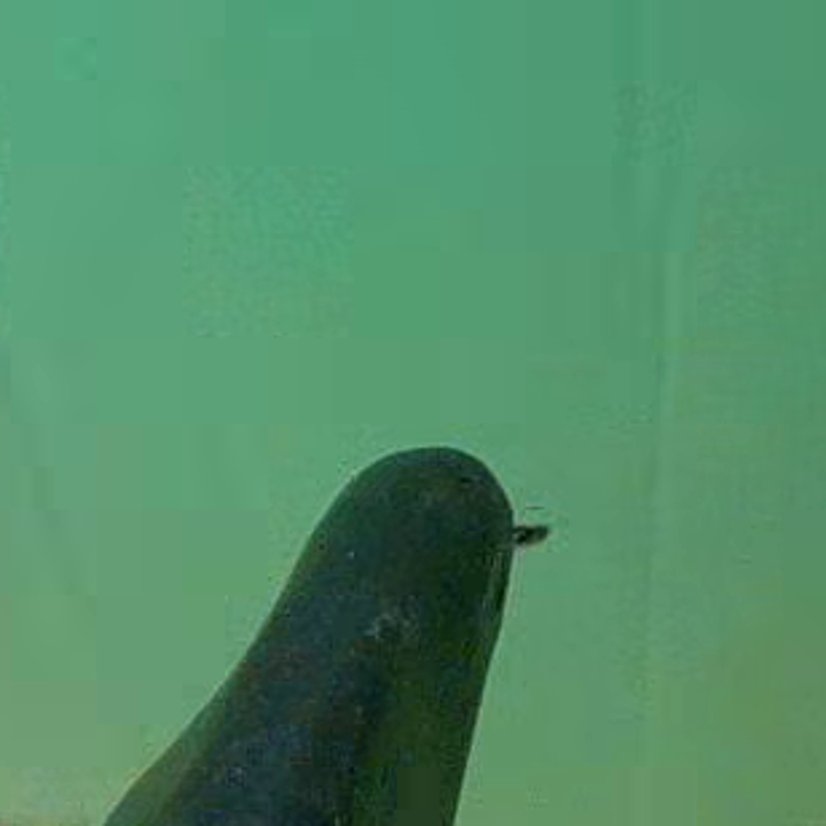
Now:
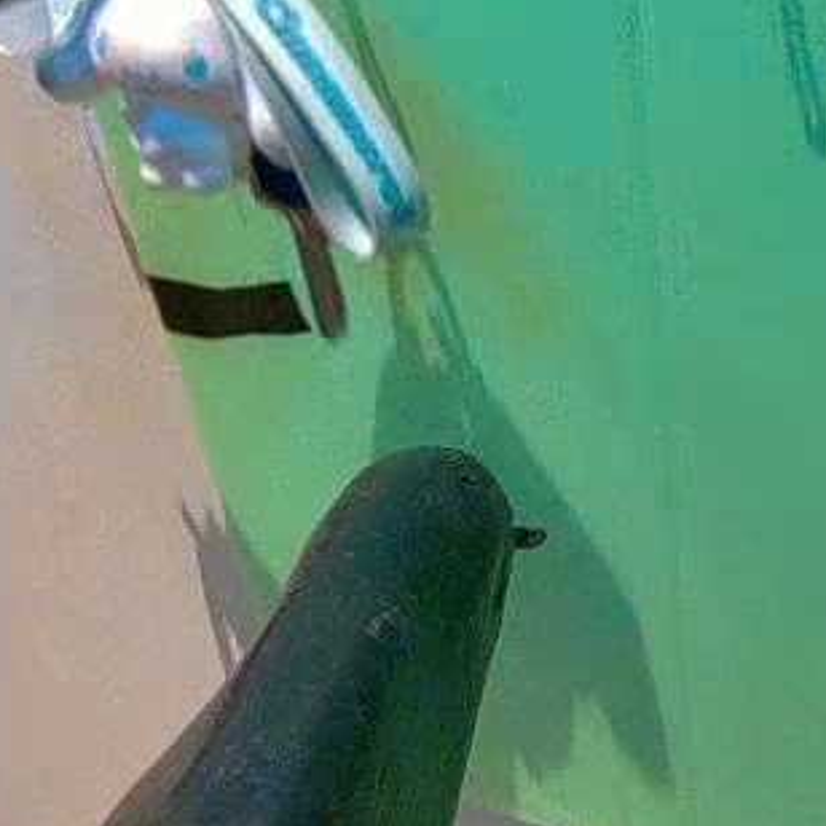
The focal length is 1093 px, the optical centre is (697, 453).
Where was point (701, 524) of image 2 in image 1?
[85, 419]
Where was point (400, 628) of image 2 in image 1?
on the gripper
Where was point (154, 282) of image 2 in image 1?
out of view
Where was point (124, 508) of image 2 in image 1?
out of view
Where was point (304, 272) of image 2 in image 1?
out of view
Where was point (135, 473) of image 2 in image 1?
out of view
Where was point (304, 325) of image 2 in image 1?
out of view
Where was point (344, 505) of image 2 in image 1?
on the gripper
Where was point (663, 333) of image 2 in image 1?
out of view
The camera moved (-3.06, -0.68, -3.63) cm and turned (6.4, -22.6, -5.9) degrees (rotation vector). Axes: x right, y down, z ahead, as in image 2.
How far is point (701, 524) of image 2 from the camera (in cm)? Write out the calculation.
Same point in image 1: (85, 419)
Lens distortion: small
Corrected for the turn = (85, 419) rotated by (-6.4, 22.6, 5.9) degrees = (569, 505)
Disparity in x = 569 - 701 = -132 px
Pixels from centre = 569 - 697 = -128 px
Depth = (focal length * move right - pixels from centre * move ahead) / disparity = (1093 * (-3.06) - (-128) * (-3.63)) / (-132) = (-3344.58 - 464.64) / (-132) = -3809.22 / (-132) = 28.9 cm
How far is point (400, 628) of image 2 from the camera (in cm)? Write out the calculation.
Same point in image 1: it moves with the camera, so can't triangulate
Depth by eye ~ 7.3 cm
